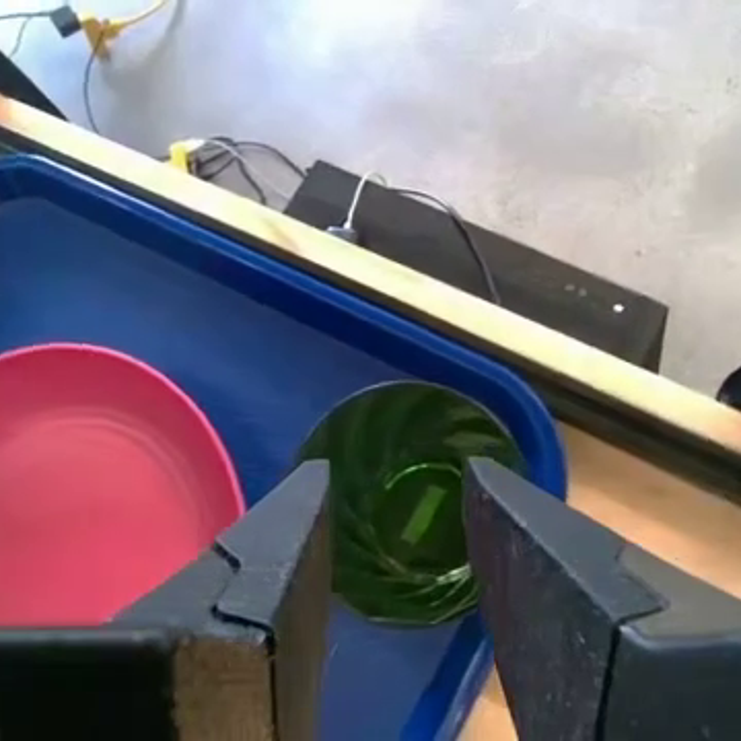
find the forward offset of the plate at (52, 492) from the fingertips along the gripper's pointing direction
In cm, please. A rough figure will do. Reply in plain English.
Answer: Something like 24 centimetres.
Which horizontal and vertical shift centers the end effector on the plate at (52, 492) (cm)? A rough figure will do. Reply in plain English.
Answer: Slide 18 centimetres left and 15 centimetres down.
